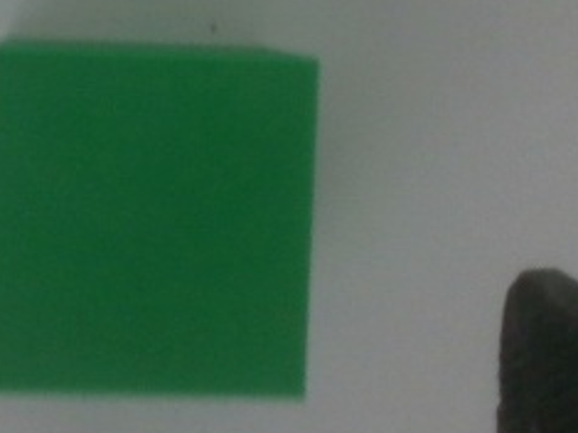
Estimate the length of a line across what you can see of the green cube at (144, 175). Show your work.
Real size ≈ 5.1 cm
Endpoints: (136, 393), (149, 44)
Size in pixels = √((149 − 136)² + (393 − 44)²) = 349 px
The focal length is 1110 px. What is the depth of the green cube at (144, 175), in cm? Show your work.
Depth = focal length × real size ÷ size in pixels = 1110 × 5.1 ÷ 349 = 16.2 cm
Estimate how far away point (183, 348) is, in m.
0.164
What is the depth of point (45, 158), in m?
0.160
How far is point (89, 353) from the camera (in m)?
0.162
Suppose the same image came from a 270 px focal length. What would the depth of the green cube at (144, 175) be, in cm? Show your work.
Depth = focal length × real size ÷ size in pixels = 270 × 5.1 ÷ 349 = 3.9 cm
